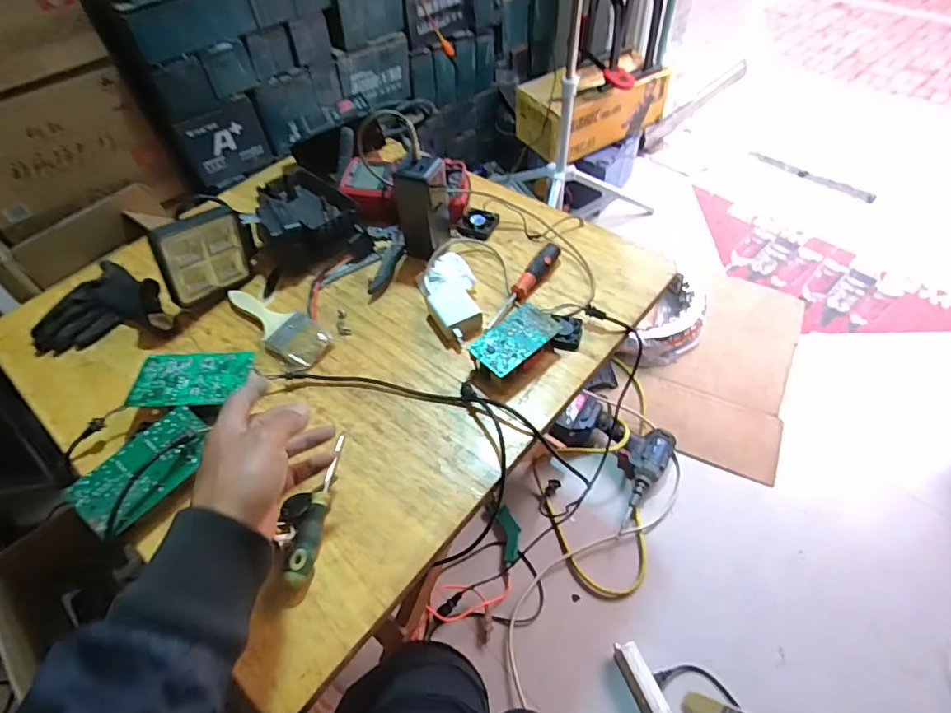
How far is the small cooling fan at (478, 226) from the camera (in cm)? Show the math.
Edge pixels: (459, 219), (495, 229)
Real span across the view ≈ 5.4 cm
Span in the image = √((495 - 459)² + (229 - 219)²) = 37 px
Focal length ≈ 510 px
Depth = focal length · real span / span in the image = 510 · 5.4 / 37 = 74.4 cm
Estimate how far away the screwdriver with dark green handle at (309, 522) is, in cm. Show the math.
Edge pixels: (339, 435), (304, 586)
Real span across the view ≈ 14.8 cm
Span in the image = √((339 - 304)² + (586 - 435)²) = 155 px
Depth = focal length · real span / span in the image = 510 · 14.8 / 155 = 48.7 cm
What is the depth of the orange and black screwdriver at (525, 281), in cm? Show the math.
Edge pixels: (555, 243), (492, 327)
Real span across the view ≈ 13.5 cm
Span in the image = √((555 - 492)² + (327 - 243)²) = 105 px
Depth = focal length · real span / span in the image = 510 · 13.5 / 105 = 65.6 cm
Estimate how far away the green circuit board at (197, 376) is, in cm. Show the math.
Edge pixels: (133, 382), (248, 377)
Real span across the view ≈ 12.5 cm
Span in the image = √((248 - 133)² + (382 - 377)²) = 115 px
Depth = focal length · real span / span in the image = 510 · 12.5 / 115 = 55.4 cm
